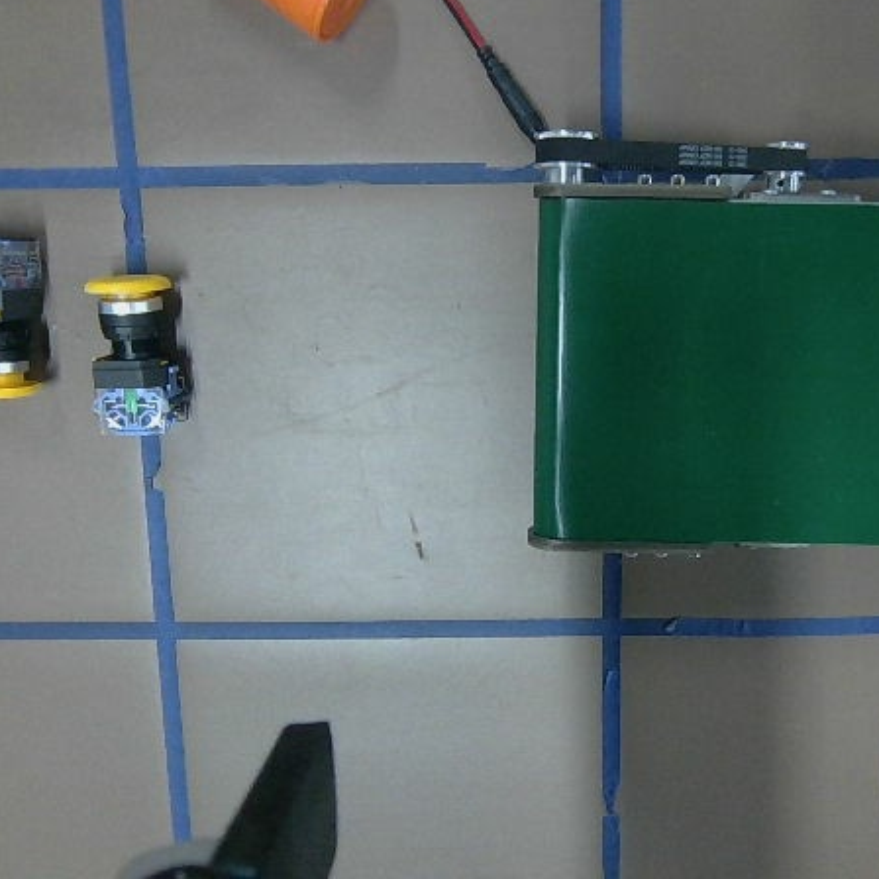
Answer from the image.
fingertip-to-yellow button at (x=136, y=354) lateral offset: Left by 20.6 cm
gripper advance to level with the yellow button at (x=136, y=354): 28.5 cm
